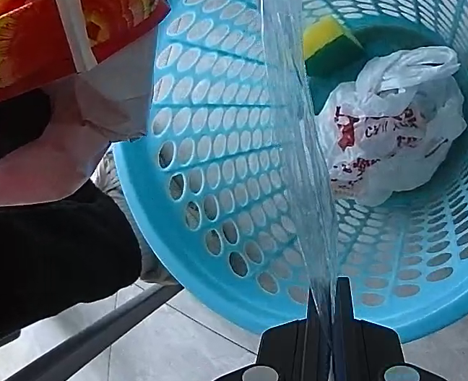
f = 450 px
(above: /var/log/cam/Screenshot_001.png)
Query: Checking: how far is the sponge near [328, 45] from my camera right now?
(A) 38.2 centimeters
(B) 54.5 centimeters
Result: A
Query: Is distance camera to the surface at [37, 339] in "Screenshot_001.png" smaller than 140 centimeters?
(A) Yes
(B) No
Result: A
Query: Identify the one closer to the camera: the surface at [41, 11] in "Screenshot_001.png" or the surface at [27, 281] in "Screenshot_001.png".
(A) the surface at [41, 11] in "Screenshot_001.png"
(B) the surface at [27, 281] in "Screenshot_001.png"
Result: A
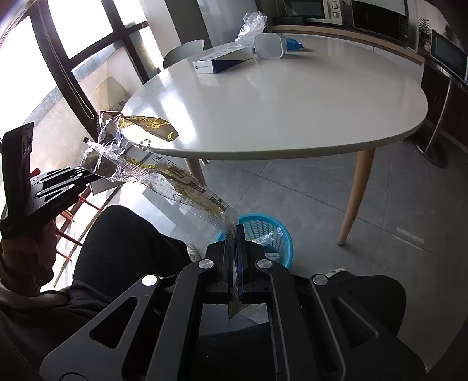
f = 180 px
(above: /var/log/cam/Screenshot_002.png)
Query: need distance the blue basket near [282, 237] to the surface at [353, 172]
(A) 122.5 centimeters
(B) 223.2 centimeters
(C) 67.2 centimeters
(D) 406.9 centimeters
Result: C
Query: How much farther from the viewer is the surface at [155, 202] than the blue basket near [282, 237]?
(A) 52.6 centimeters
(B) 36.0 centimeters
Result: A
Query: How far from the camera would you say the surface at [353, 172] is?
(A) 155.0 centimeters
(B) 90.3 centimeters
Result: B
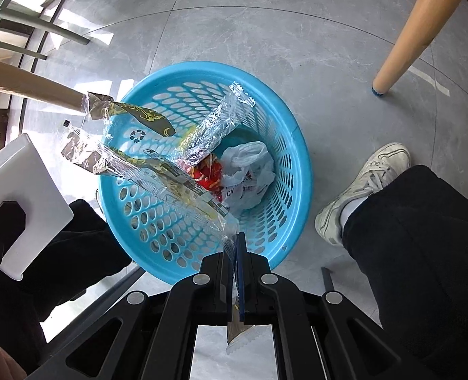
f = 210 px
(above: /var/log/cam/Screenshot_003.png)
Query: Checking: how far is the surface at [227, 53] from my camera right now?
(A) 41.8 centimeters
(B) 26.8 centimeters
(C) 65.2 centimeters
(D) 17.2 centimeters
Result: A
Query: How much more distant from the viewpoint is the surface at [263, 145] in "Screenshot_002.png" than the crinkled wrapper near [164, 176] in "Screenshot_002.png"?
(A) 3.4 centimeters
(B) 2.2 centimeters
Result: A
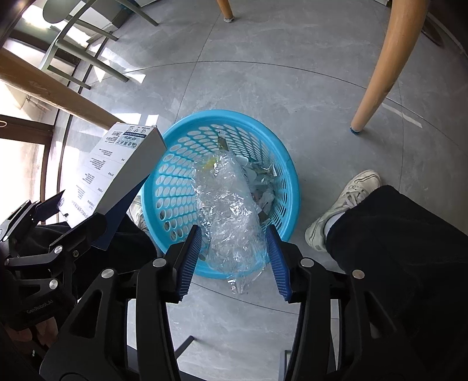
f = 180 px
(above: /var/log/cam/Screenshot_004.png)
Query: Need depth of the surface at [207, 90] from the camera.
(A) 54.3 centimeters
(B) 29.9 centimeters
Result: A
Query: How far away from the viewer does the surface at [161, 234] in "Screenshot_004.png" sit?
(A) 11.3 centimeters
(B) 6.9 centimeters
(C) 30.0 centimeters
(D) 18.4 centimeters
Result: C
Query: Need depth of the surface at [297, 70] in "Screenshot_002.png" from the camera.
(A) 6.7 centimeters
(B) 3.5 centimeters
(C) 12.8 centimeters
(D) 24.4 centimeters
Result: D
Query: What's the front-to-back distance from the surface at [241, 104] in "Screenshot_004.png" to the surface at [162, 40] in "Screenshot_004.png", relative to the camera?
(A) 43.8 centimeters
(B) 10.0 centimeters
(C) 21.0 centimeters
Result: B
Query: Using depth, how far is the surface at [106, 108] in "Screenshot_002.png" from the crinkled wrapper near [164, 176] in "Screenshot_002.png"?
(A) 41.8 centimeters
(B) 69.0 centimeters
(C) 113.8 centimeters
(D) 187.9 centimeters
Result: D
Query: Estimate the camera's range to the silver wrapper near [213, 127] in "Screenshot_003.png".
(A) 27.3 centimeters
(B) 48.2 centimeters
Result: A
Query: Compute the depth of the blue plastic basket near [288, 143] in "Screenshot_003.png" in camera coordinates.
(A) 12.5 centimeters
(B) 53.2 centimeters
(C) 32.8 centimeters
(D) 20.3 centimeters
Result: D
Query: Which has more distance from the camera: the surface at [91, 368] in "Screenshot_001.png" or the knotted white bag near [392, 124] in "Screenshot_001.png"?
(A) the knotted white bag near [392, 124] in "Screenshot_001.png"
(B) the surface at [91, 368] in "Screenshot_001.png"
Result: B
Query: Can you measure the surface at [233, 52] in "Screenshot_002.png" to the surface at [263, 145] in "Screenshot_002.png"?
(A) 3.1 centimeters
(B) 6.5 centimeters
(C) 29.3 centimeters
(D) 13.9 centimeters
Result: C
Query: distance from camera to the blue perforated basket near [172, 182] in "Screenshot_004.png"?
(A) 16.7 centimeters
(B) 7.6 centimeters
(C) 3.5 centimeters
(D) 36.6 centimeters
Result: D
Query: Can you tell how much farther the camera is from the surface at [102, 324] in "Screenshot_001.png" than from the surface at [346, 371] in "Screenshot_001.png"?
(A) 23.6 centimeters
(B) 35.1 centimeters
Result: B
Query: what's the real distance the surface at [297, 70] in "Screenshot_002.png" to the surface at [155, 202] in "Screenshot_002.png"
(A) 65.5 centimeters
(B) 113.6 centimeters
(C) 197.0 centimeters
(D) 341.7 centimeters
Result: B
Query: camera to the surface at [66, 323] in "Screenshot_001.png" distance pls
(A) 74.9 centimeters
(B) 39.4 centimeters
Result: A
